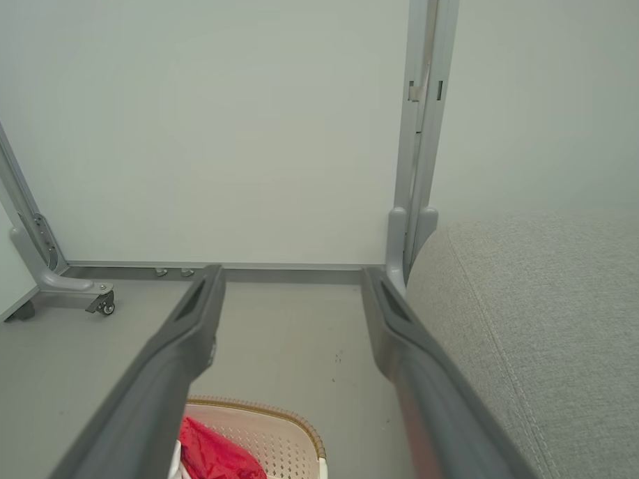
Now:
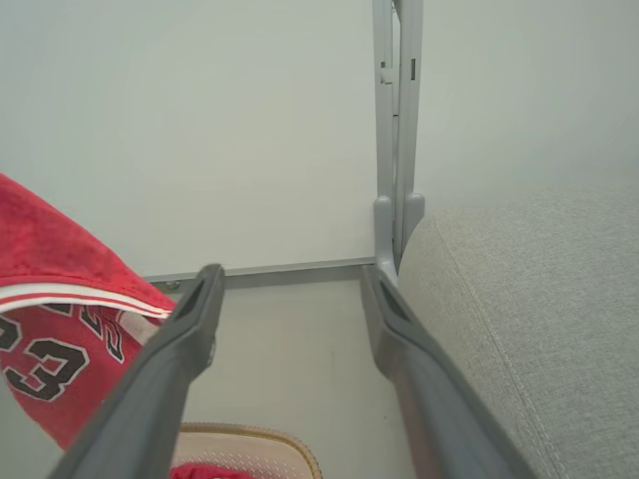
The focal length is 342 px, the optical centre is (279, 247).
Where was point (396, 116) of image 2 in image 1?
[418, 133]
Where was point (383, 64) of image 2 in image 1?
[412, 83]
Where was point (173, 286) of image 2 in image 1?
[187, 273]
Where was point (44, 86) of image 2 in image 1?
[91, 72]
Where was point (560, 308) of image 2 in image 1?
[556, 315]
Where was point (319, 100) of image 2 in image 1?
[348, 110]
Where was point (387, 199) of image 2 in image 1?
[402, 211]
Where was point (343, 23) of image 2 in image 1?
[378, 41]
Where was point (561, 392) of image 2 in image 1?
[550, 384]
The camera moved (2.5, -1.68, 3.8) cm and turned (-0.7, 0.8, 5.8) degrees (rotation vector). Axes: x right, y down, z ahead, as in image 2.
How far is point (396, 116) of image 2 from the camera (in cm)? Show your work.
In image 1: (418, 133)
Lens distortion: small
With the camera's turn undone = (418, 133) rotated by (0.7, -0.8, -5.8) degrees = (401, 116)
Disparity in x = 401 - 396 = 5 px, too small to triangulate
Estimated depth ~ 67.8 cm
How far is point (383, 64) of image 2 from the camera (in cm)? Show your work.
In image 1: (412, 83)
Lens distortion: small
With the camera's turn undone = (412, 83) rotated by (0.7, -0.8, -5.8) degrees = (390, 66)
Disparity in x = 390 - 383 = 7 px, too small to triangulate
Estimated depth ~ 62.8 cm
